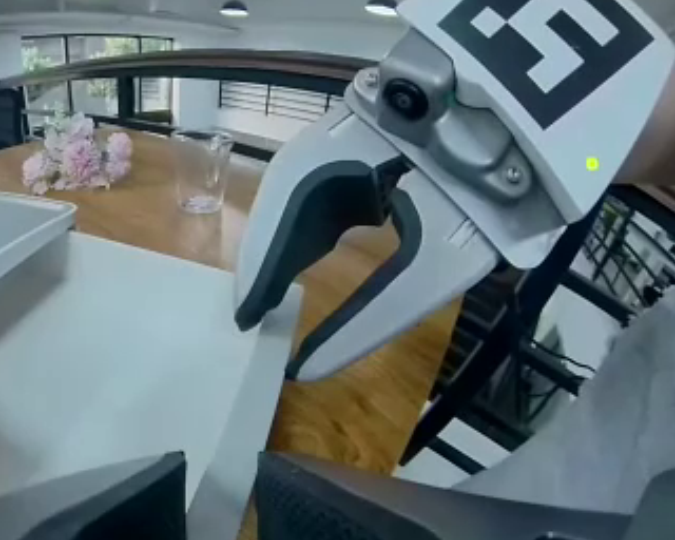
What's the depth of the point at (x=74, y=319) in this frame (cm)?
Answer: 18 centimetres or so.
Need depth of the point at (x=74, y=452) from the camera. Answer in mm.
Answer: Roughly 104 millimetres.
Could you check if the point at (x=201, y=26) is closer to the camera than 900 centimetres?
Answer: Yes.
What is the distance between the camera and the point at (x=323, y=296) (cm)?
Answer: About 32 centimetres from the camera.
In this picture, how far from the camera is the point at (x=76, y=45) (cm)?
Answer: Somewhere near 354 centimetres.
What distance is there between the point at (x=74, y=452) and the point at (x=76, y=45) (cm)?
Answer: ~645 centimetres
